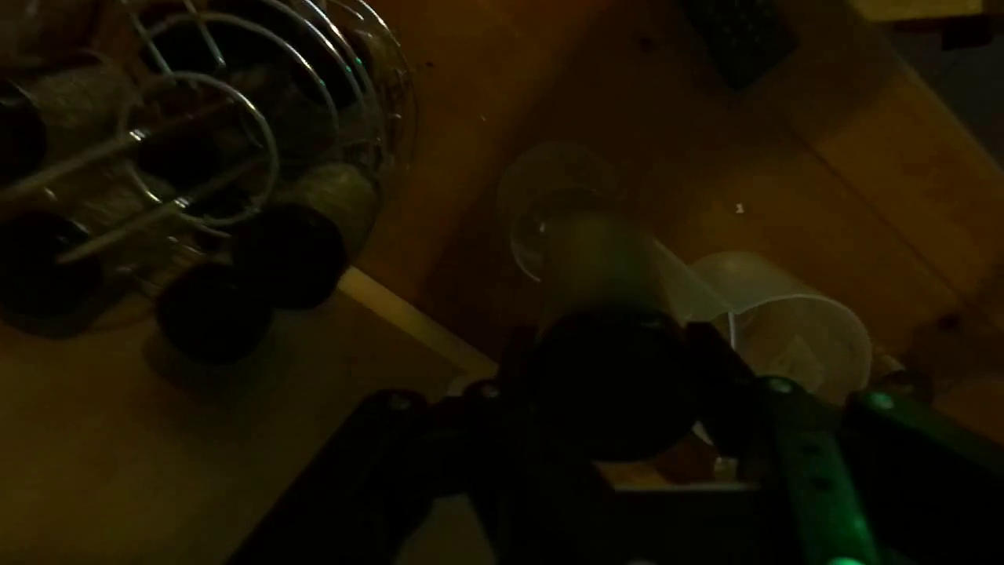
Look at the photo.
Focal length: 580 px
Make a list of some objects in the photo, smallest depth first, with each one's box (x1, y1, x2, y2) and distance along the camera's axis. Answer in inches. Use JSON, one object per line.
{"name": "metal wire rack", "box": [0, 0, 417, 263], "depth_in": 12.3}
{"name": "black remote control", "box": [682, 0, 797, 89], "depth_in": 15.7}
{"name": "clear drinking glass", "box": [497, 142, 617, 282], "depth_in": 17.2}
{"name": "clear plastic cup", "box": [660, 246, 871, 405], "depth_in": 17.6}

